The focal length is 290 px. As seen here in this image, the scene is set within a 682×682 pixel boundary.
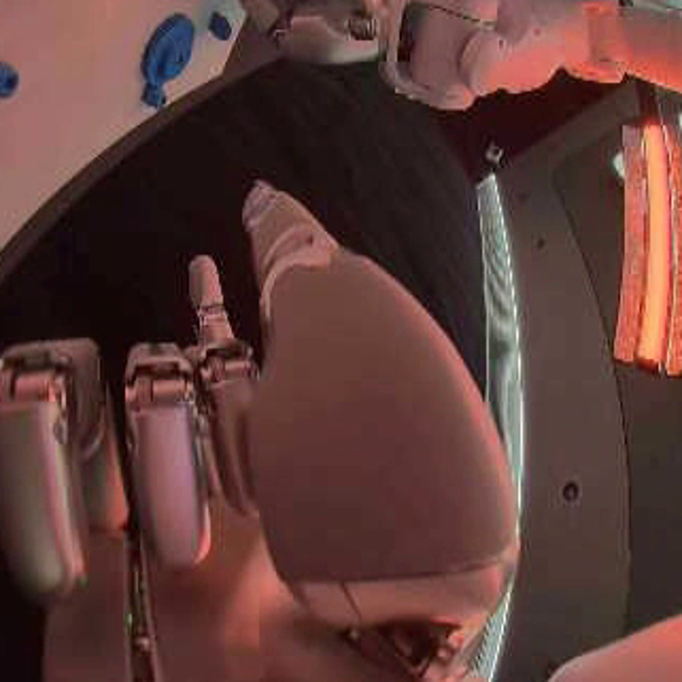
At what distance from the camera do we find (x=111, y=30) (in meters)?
0.11

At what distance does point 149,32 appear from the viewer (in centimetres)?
14.2

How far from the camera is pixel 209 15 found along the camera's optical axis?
0.20 metres

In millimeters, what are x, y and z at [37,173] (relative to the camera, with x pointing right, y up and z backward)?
(-227, 102, -120)

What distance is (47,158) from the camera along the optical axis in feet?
0.40

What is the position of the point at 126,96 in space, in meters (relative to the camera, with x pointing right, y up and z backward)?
(-0.187, 0.180, -0.172)

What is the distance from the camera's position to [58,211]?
0.604 ft

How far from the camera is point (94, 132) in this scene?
0.528 ft

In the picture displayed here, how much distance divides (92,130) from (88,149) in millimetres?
18

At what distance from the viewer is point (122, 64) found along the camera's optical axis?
140mm

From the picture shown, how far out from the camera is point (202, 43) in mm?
223

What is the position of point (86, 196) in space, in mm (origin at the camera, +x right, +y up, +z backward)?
(-274, 126, -214)

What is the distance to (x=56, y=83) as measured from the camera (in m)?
0.09
